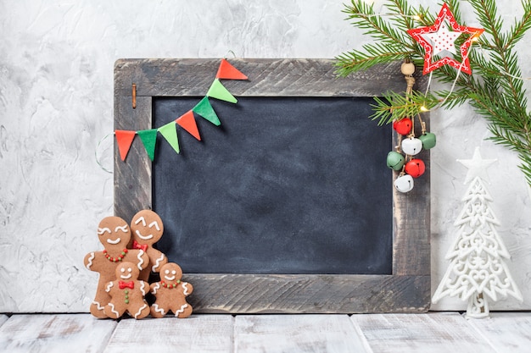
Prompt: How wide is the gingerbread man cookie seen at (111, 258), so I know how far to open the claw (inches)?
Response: 3 inches

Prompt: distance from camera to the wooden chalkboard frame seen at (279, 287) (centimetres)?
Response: 113 centimetres

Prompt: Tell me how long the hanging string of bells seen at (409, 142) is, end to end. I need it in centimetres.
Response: 15 centimetres

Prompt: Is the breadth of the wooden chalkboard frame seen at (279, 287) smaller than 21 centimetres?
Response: No

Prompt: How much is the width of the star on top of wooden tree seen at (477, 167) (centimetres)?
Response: 4 centimetres

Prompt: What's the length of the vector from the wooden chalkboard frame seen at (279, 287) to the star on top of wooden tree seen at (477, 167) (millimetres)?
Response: 276 millimetres

